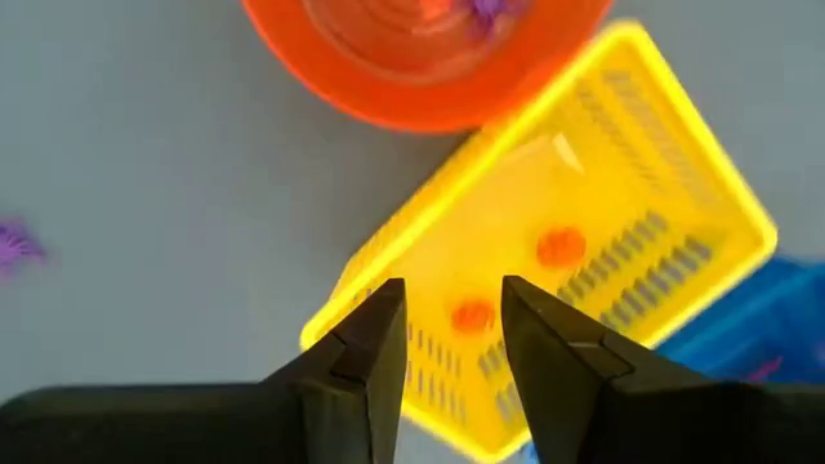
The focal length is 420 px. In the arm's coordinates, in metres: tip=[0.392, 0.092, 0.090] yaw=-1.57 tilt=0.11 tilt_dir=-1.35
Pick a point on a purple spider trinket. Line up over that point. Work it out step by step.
Purple spider trinket: pixel (21, 249)
Where the gripper would land: (411, 209)
Error right in the image: about -0.171 m
Error up in the image: about -0.014 m
Image right, in the arm's axes = (cos(yaw), sin(yaw)) = (cos(-1.57), sin(-1.57)) = (0.001, -1.000)
Image up, in the arm's axes = (-sin(yaw), cos(yaw)) = (1.000, 0.001)
Move = error right * image right + error up * image up = -0.171 * (0.001, -1.000) + (-0.014) * (1.000, 0.001) = (-0.014, 0.171) m
Target = tip + move = (0.392, 0.092) + (-0.014, 0.171) = (0.378, 0.263) m
Distance to move = sqrt((-0.014)^2 + 0.171^2) = 0.172 m
Already lined up (within 0.02 m)? 0.172 >= 0.02, so no
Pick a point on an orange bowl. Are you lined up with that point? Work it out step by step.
Orange bowl: pixel (400, 70)
Where the gripper would land: (411, 209)
Error right in the image: about -0.005 m
Error up in the image: about 0.060 m
Image right, in the arm's axes = (cos(yaw), sin(yaw)) = (cos(-1.57), sin(-1.57)) = (0.001, -1.000)
Image up, in the arm's axes = (-sin(yaw), cos(yaw)) = (1.000, 0.001)
Move = error right * image right + error up * image up = -0.005 * (0.001, -1.000) + 0.060 * (1.000, 0.001) = (0.060, 0.005) m
Target = tip + move = (0.392, 0.092) + (0.060, 0.005) = (0.452, 0.097) m
Distance to move = sqrt(0.060^2 + 0.005^2) = 0.060 m
Lined up (within 0.02 m)? 0.060 >= 0.02, so no
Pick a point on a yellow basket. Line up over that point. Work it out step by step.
Yellow basket: pixel (591, 199)
Where the gripper would land: (411, 209)
Error right in the image: about 0.088 m
Error up in the image: about 0.002 m
Image right, in the arm's axes = (cos(yaw), sin(yaw)) = (cos(-1.57), sin(-1.57)) = (0.001, -1.000)
Image up, in the arm's axes = (-sin(yaw), cos(yaw)) = (1.000, 0.001)
Move = error right * image right + error up * image up = 0.088 * (0.001, -1.000) + 0.002 * (1.000, 0.001) = (0.002, -0.088) m
Target = tip + move = (0.392, 0.092) + (0.002, -0.088) = (0.394, 0.004) m
Distance to move = sqrt(0.002^2 + (-0.088)^2) = 0.088 m
Already lined up (within 0.02 m)? 0.088 >= 0.02, so no
